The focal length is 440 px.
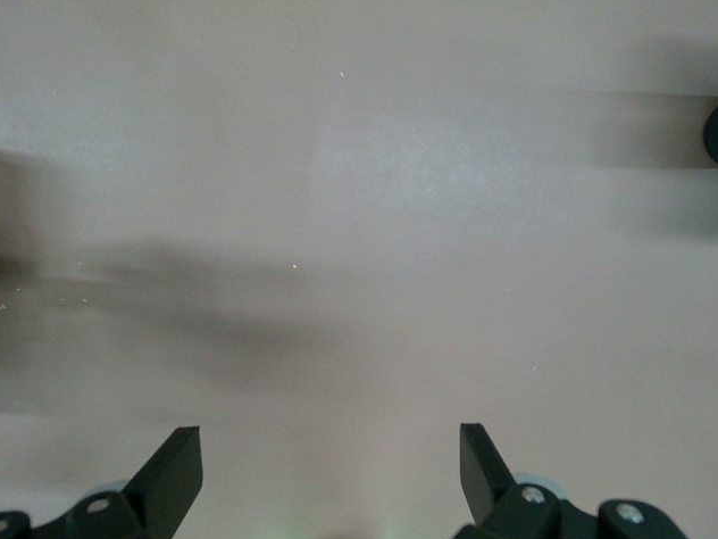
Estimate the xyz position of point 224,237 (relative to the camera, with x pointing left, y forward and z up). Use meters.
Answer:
(0.192, 0.630, 0.046)

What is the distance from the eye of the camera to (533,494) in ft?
0.342

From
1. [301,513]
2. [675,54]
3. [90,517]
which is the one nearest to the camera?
[90,517]

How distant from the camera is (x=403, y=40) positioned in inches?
23.26

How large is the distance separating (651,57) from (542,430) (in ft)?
1.816

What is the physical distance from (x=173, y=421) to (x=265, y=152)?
16.86 inches

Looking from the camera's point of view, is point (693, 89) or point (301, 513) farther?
point (301, 513)

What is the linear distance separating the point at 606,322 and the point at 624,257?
0.323 feet

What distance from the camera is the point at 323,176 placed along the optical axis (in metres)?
0.618

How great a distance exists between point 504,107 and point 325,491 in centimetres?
63.3

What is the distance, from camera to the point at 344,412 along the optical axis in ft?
2.191

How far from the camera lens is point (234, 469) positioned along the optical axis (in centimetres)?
68.2

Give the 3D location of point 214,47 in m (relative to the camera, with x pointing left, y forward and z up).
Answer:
(0.196, 0.593, 0.300)

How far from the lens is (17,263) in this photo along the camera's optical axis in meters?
0.635

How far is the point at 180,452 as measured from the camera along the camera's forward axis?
134mm

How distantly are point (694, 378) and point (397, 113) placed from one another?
0.596 metres

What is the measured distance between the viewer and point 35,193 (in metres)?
0.621

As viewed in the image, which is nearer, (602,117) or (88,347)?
(602,117)

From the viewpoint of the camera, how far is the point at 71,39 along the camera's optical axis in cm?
59.1

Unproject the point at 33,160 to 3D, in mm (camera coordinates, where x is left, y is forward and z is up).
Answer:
(457, 615, 153)

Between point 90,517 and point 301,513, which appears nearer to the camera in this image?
point 90,517

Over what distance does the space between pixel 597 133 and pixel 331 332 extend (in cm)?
46.9

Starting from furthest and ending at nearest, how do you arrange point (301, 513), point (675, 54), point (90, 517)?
point (301, 513) > point (675, 54) > point (90, 517)
